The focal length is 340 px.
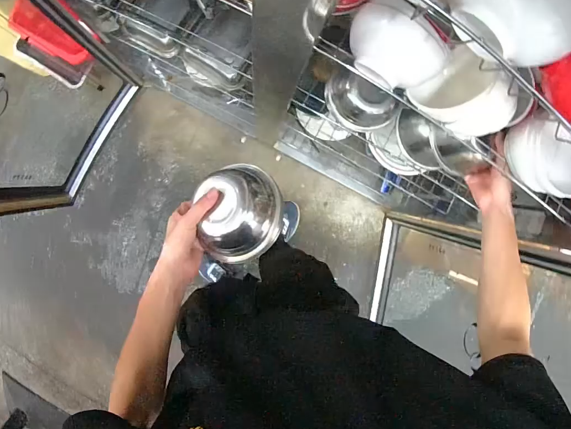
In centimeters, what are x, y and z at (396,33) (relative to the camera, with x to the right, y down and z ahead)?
(10.6, -18.7, 30.1)

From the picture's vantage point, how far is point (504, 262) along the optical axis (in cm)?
43.9

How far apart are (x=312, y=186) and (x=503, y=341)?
3.798 feet

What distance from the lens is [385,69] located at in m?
0.33

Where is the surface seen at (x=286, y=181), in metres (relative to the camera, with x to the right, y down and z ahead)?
(0.004, -0.148, 1.521)

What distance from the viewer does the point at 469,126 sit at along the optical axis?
13.67 inches

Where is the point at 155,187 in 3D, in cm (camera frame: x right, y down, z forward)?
(-56.7, -10.7, 139.2)

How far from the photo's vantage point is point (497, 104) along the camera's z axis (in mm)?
316

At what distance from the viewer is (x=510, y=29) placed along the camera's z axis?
0.17 m

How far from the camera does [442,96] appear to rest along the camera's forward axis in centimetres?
40.4

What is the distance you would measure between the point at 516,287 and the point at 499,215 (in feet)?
0.46

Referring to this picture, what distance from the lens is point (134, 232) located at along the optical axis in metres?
1.38

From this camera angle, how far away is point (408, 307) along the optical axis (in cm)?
154.0

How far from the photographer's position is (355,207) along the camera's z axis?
1445mm
